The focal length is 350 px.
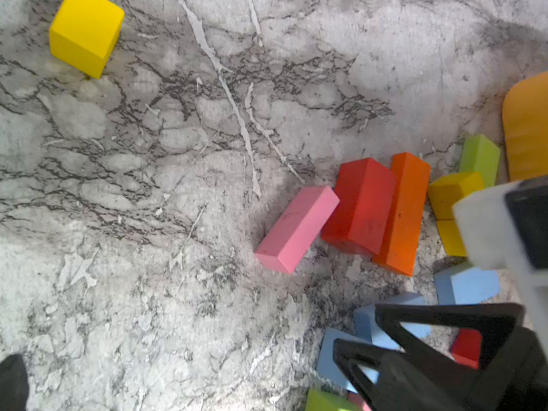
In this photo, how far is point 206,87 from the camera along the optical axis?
22.5cm

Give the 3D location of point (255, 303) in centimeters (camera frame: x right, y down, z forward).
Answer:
(-1.5, 5.9, 24.0)

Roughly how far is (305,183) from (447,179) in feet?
0.442

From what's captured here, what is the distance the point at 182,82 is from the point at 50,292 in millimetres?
139

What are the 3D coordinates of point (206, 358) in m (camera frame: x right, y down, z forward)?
(-0.043, 0.086, 0.220)

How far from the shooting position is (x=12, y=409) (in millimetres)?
84

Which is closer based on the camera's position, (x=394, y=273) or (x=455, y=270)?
(x=394, y=273)

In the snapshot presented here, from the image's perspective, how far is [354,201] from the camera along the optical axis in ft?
0.847

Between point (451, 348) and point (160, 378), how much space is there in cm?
25.0

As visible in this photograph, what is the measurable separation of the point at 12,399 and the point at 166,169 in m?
0.141

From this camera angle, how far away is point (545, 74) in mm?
376

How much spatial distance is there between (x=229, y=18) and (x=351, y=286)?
0.202m

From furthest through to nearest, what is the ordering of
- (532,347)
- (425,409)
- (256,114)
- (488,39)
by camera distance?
(488,39)
(256,114)
(532,347)
(425,409)

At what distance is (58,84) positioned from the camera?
0.172 m

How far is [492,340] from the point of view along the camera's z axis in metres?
0.224

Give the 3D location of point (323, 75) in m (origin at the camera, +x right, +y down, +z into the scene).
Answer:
(0.036, -0.095, 0.281)

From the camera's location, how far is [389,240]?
29.1 cm

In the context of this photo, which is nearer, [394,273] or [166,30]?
[166,30]

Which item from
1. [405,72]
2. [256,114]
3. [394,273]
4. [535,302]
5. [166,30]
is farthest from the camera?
[405,72]

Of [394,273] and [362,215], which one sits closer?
[362,215]

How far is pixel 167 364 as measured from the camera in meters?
0.205

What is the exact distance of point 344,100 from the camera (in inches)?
11.48

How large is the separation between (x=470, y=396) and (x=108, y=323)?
0.165 metres
